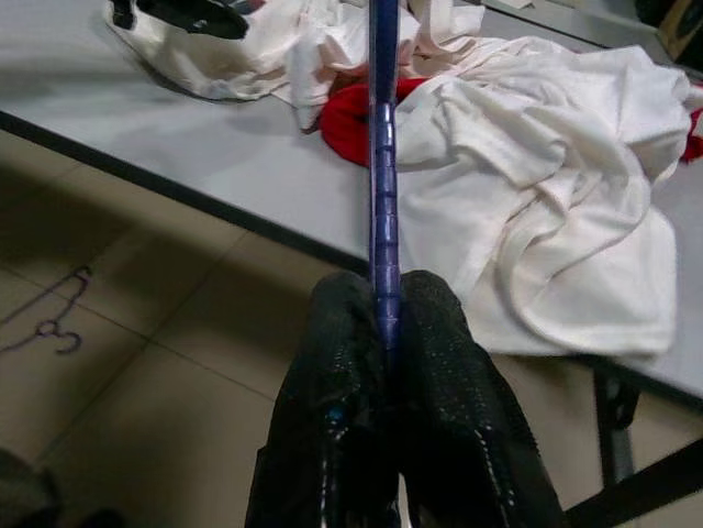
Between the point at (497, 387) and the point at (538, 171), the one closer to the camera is the point at (497, 387).
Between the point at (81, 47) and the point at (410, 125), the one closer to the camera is the point at (410, 125).
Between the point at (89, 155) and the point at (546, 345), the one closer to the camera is the point at (546, 345).
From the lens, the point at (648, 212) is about 277mm away.
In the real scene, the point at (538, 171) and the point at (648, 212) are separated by 82mm, point to point.
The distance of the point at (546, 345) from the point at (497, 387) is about 212mm.
